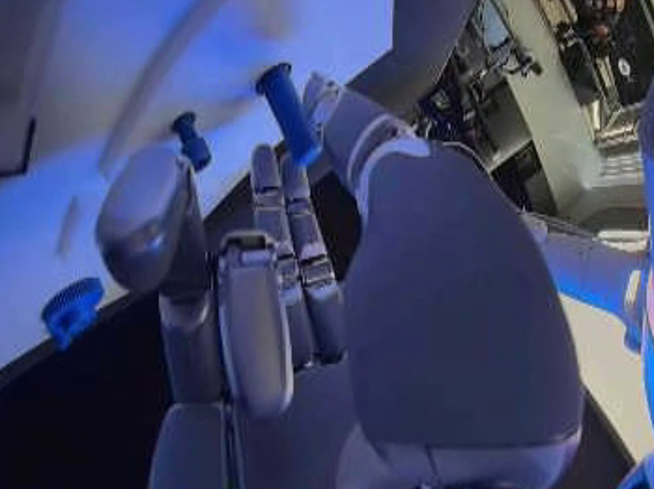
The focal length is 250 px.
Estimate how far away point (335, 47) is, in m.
0.15
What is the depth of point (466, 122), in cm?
57.5
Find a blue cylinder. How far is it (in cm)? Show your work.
Location: (275, 84)
Opposite edges: (269, 71), (314, 159)
Span in the image = √((314 - 269)² + (159 - 71)²) = 99 px
Physical span ≈ 4.4 cm
Distance from the camera = focal length · physical span / span in the image = 250 · 4.4 / 99 = 11.1 cm
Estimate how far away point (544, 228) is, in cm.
41.5
